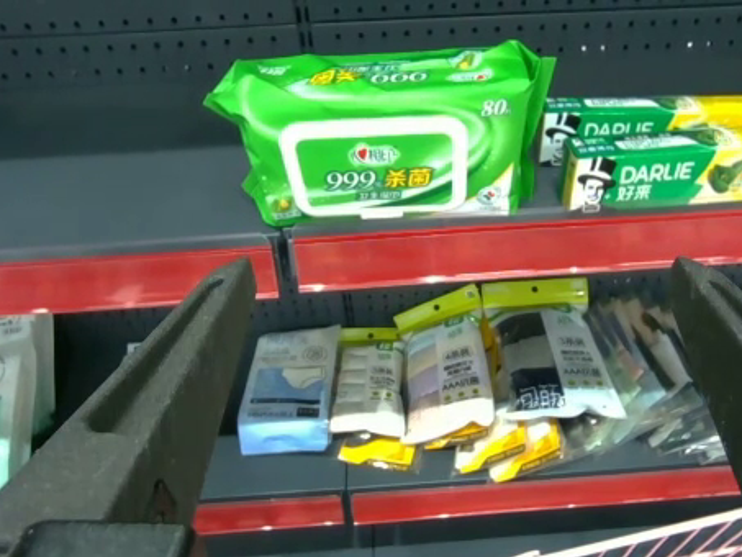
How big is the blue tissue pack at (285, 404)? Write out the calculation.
Actual span ≈ 17.7 cm
Edges: (281, 453), (292, 332)
Span in the image = √((292 - 281)² + (453 - 332)²) = 121 px
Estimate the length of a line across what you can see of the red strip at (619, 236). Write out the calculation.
Actual span ≈ 3.8 cm
Edges: (618, 218), (621, 269)
Span in the image = √((621 - 618)² + (269 - 218)²) = 51 px
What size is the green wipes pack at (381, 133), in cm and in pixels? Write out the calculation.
Actual span ≈ 18.1 cm
Edges: (245, 141), (536, 126)
Span in the image = √((536 - 245)² + (141 - 126)²) = 291 px
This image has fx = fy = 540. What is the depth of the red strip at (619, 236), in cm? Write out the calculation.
Depth = focal length · actual span / span in the image = 540 · 3.8 / 51 = 40.2 cm
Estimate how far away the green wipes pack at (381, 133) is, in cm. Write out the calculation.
Depth = focal length · actual span / span in the image = 540 · 18.1 / 291 = 33.6 cm
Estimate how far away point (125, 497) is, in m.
0.073
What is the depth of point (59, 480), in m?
0.072
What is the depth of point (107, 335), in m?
0.825
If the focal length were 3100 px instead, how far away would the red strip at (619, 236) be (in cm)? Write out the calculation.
Depth = focal length · actual span / span in the image = 3100 · 3.8 / 51 = 231.0 cm
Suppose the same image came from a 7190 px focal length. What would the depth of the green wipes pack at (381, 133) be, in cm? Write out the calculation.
Depth = focal length · actual span / span in the image = 7190 · 18.1 / 291 = 447.2 cm
